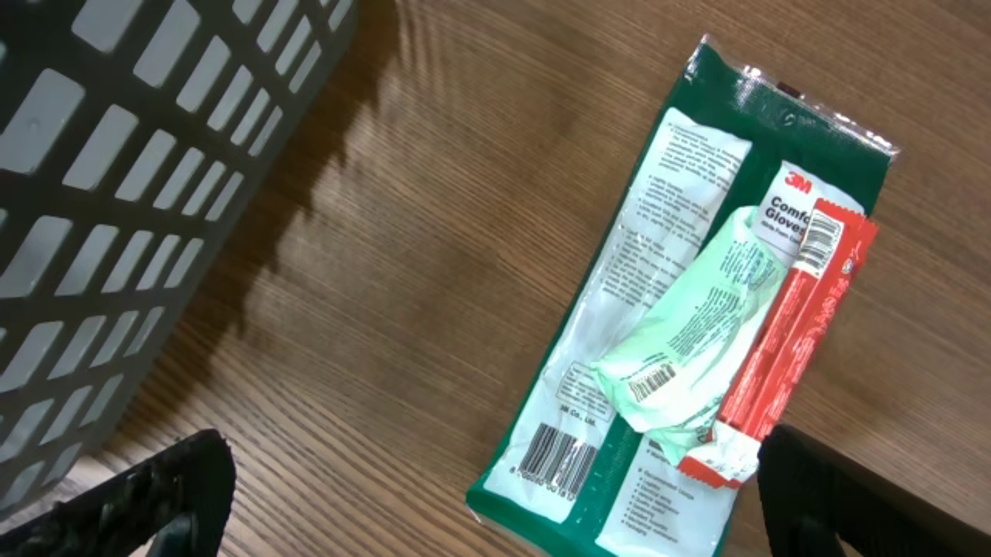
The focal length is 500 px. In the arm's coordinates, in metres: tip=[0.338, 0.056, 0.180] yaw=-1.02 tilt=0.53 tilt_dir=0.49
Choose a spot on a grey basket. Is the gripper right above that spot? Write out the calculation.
Grey basket: at (160, 90)
Going straight down, the gripper lands at: (484, 364)
Gap right in the picture ~ -0.112 m
Gap up in the picture ~ 0.102 m
Picture right, in the arm's axes = (cos(yaw), sin(yaw)) = (cos(-1.02), sin(-1.02)) = (0.523, -0.852)
Picture up, in the arm's axes = (-sin(yaw), cos(yaw)) = (0.852, 0.523)
Move = gap right * picture right + gap up * picture up = -0.112 * (0.523, -0.852) + 0.102 * (0.852, 0.523) = (0.028, 0.149) m
Target = tip + move = (0.338, 0.056) + (0.028, 0.149) = (0.366, 0.205) m
Distance to move = sqrt(0.028**2 + 0.149**2) = 0.152 m
Lined up (within 0.02 m)? 0.152 >= 0.02, so no
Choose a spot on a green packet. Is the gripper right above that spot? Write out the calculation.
Green packet: at (579, 488)
Going straight down, the gripper lands at: (484, 364)
Gap right in the picture ~ 0.052 m
Gap up in the picture ~ -0.065 m
Picture right, in the arm's axes = (cos(yaw), sin(yaw)) = (cos(-1.02), sin(-1.02)) = (0.523, -0.852)
Picture up, in the arm's axes = (-sin(yaw), cos(yaw)) = (0.852, 0.523)
Move = gap right * picture right + gap up * picture up = 0.052 * (0.523, -0.852) + (-0.065) * (0.852, 0.523) = (-0.028, -0.078) m
Target = tip + move = (0.338, 0.056) + (-0.028, -0.078) = (0.310, -0.022) m
Distance to move = sqrt((-0.028)**2 + (-0.078)**2) = 0.083 m
Lined up (within 0.02 m)? 0.083 >= 0.02, so no
